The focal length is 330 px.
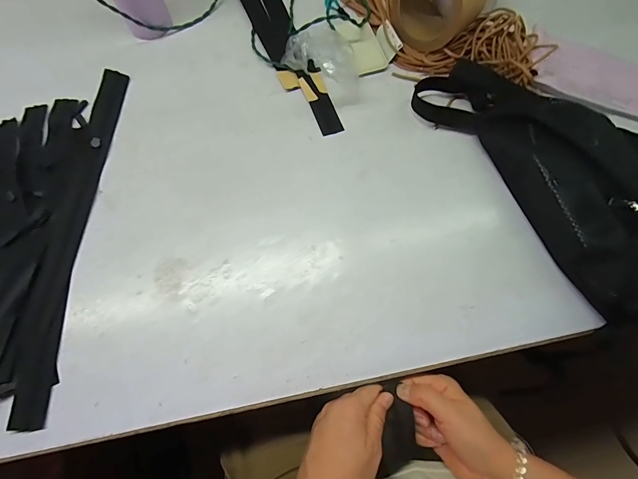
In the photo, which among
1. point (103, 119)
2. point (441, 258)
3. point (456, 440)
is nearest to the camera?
point (456, 440)

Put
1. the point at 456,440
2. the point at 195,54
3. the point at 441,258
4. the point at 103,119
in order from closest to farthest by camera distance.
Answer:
1. the point at 456,440
2. the point at 441,258
3. the point at 103,119
4. the point at 195,54

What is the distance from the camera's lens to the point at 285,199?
410 mm

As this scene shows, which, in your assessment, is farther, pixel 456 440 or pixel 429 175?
pixel 429 175

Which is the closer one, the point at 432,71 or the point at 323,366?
the point at 323,366

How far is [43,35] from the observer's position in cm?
49.8

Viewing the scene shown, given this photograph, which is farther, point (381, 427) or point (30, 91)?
point (30, 91)

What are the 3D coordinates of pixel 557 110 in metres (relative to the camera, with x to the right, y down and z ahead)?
(0.282, -0.153, 0.391)

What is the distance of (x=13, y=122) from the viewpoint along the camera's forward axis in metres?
0.44

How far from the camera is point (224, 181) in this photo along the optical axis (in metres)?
0.41

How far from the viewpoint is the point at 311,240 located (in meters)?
0.40

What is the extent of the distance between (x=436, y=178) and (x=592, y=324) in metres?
0.23

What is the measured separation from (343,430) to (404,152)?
0.33 m

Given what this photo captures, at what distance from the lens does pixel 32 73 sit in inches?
18.64

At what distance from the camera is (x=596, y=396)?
176.1 centimetres

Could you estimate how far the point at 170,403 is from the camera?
1.087 ft

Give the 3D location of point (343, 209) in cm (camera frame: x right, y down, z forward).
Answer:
(3.1, -3.7, 40.9)

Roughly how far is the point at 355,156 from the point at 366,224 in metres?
0.10

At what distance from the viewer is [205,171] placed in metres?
0.42

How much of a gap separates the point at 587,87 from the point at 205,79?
21.37 inches

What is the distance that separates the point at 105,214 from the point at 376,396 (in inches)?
14.77

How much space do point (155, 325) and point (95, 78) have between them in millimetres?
367

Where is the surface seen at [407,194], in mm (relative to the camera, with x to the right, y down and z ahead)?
(113, -57, 423)
